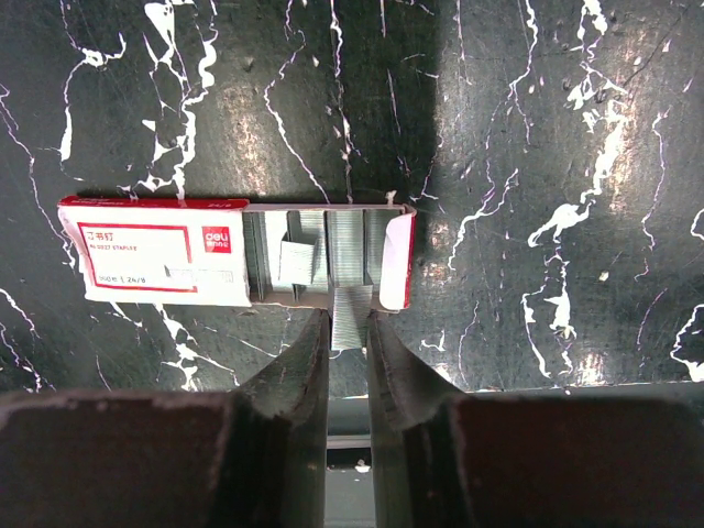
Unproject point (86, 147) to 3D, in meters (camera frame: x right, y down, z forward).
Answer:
(-0.097, -0.043, 0.153)

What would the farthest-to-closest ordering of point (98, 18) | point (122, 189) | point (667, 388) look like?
point (667, 388), point (122, 189), point (98, 18)

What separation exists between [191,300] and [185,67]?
0.082m

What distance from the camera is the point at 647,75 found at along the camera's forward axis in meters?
0.133

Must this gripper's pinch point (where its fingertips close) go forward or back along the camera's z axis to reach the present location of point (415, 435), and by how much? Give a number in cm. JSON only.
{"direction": "back", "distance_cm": 10.5}

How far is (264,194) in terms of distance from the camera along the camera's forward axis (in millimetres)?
157

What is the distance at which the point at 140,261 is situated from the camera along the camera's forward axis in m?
0.159

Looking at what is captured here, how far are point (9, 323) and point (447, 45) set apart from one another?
0.700 feet

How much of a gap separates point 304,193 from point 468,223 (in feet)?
0.199

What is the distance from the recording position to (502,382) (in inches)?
7.38

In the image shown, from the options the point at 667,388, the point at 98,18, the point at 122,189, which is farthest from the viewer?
the point at 667,388

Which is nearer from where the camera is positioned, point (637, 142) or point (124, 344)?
point (637, 142)

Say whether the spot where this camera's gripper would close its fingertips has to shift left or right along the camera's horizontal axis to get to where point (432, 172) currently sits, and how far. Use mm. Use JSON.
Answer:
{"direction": "right", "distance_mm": 28}

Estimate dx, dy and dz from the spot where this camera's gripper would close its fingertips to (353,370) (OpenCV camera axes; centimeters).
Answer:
(0.1, 2.5, 4.0)

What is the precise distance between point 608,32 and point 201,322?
17.9 centimetres

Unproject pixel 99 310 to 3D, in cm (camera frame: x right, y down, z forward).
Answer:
(-11.0, 1.8, 18.4)

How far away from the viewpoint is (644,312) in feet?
0.553

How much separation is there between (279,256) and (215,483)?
5.07 inches

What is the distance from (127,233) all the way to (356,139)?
0.089 metres

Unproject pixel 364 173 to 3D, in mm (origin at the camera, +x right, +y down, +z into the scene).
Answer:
(3, -33, 151)

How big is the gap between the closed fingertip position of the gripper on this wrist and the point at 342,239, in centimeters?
3.1

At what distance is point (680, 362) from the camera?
178mm

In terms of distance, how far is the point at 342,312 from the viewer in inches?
5.99

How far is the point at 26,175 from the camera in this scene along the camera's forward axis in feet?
0.522

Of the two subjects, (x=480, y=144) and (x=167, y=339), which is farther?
(x=167, y=339)

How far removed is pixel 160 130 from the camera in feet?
0.489
